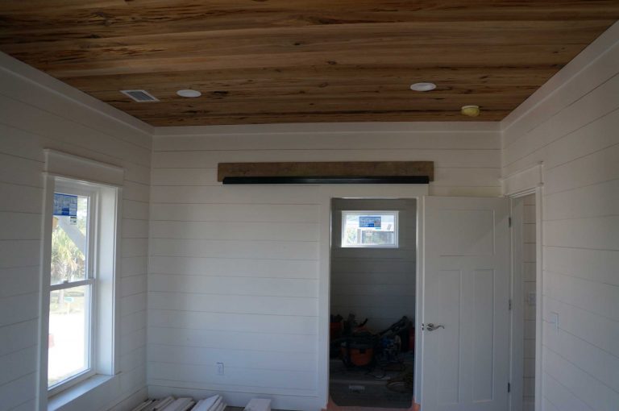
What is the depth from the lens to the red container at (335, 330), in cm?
587.5
